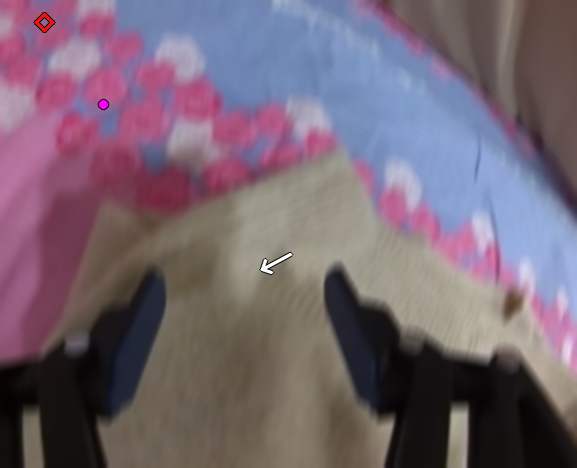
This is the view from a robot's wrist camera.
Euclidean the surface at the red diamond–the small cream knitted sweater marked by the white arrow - 0.241 m.
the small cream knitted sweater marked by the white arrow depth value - 0.159 m.
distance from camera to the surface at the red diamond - 0.177 m.
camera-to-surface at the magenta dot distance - 0.183 m.
